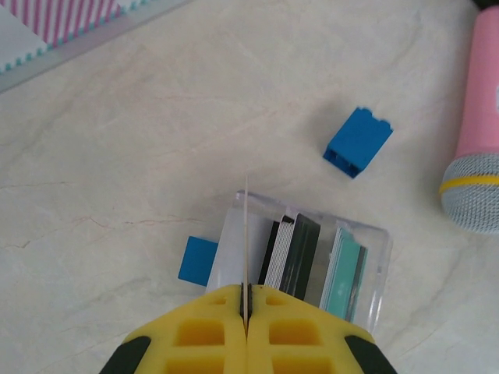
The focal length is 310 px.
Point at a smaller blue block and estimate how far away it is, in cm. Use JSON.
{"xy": [199, 253], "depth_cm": 22.1}
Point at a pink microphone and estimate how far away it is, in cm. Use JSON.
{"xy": [470, 185], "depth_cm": 19.7}
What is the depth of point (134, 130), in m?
0.280
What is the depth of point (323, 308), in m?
0.183
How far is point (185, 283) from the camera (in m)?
0.250
